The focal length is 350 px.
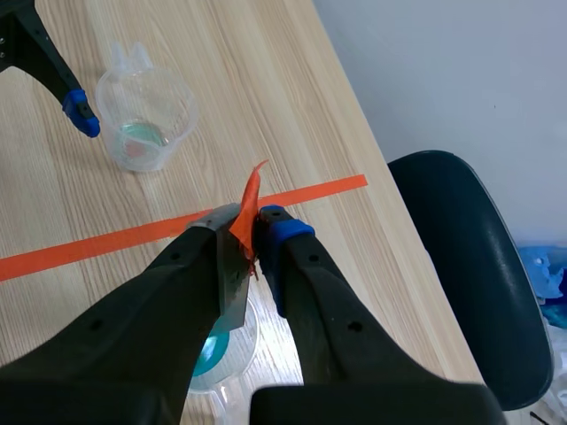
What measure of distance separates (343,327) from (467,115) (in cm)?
114.8

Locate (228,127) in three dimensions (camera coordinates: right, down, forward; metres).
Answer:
(-0.084, -0.114, 0.478)

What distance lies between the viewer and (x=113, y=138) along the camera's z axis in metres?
0.36

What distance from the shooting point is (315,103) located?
575mm

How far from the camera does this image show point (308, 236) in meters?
0.10

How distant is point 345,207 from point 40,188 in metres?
0.39

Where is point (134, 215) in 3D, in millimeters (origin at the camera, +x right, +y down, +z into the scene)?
(-171, 5, 381)

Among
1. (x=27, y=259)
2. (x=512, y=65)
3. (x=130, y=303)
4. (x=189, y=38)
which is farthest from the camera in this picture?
(x=512, y=65)

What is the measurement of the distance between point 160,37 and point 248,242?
0.47 metres

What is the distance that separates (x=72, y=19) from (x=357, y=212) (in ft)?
1.51

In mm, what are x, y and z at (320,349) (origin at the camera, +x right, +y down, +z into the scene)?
(6, 28, 70)

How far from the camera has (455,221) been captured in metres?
0.59

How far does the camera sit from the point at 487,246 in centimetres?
57.8

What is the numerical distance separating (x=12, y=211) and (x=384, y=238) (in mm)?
473

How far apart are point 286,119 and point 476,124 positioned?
78.1cm

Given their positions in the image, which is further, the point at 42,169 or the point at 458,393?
the point at 42,169

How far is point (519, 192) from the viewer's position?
1.23 m

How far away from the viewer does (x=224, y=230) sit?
107 millimetres

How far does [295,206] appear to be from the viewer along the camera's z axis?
0.49 metres

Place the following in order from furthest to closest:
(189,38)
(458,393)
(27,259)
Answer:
1. (189,38)
2. (27,259)
3. (458,393)

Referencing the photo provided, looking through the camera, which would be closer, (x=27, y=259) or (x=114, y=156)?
(x=27, y=259)

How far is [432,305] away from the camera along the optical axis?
55.4cm

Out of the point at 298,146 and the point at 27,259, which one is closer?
the point at 27,259
